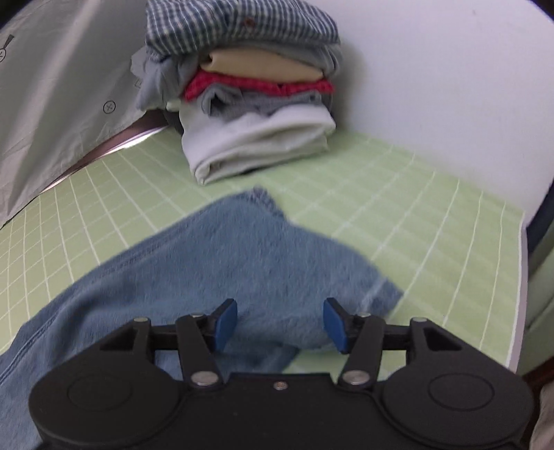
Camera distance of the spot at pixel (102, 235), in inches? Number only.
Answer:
9.9
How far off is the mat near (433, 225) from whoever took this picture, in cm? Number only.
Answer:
27.7
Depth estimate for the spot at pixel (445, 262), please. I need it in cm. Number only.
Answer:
23.6
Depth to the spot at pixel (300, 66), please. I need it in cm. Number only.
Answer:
31.5
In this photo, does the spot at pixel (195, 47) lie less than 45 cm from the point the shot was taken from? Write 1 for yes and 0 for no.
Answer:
1
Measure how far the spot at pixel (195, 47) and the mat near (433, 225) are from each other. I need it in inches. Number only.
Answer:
13.9
